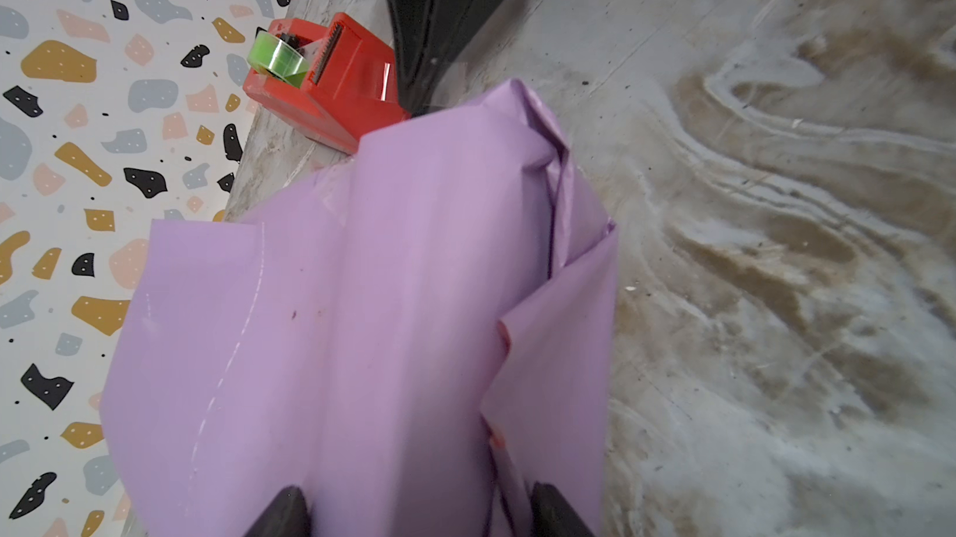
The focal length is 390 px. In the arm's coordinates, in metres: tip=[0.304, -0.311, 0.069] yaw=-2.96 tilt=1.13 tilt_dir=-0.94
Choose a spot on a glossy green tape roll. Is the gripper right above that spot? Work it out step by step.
Glossy green tape roll: pixel (273, 59)
Spot straight below the gripper: (418, 517)
Offset right in the picture: about -0.108 m
Offset up in the picture: about 0.253 m
Picture right, in the arm's axes = (cos(yaw), sin(yaw)) = (cos(-2.96), sin(-2.96)) = (-0.984, -0.181)
Picture up, in the arm's axes = (-sin(yaw), cos(yaw)) = (0.181, -0.984)
Move = offset right * picture right + offset up * picture up = -0.108 * (-0.984, -0.181) + 0.253 * (0.181, -0.984) = (0.152, -0.229) m
Target = tip + move = (0.304, -0.311) + (0.152, -0.229) = (0.456, -0.540) m
Distance to move = sqrt(0.152^2 + (-0.229)^2) = 0.275 m
Lined up (within 0.02 m)? 0.275 >= 0.02, so no
